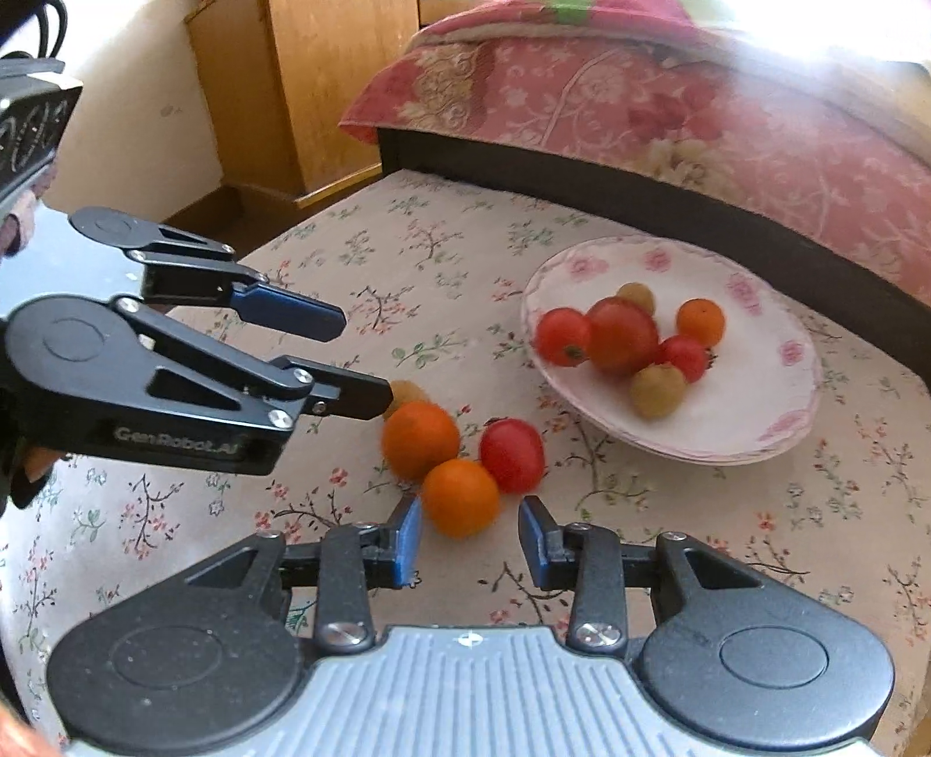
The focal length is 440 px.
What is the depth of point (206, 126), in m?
0.821
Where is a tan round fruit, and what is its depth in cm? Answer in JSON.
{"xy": [405, 392], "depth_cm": 21.5}
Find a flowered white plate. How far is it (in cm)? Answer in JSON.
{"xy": [751, 408], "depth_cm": 20.6}
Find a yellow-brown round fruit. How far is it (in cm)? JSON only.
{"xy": [657, 390], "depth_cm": 19.7}
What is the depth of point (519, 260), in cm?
32.0
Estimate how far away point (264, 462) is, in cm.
10.9
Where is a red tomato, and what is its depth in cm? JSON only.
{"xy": [512, 445], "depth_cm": 18.8}
